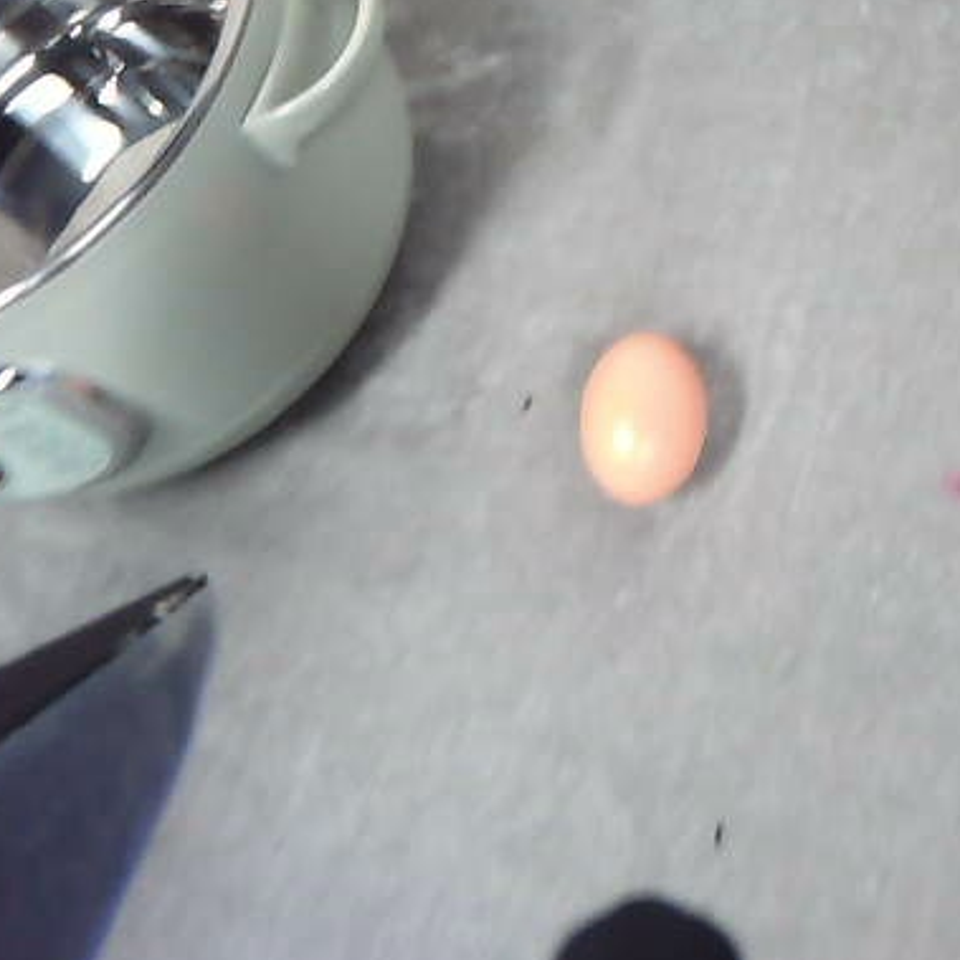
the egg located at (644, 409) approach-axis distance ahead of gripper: 240 mm
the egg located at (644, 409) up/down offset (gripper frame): down by 69 mm
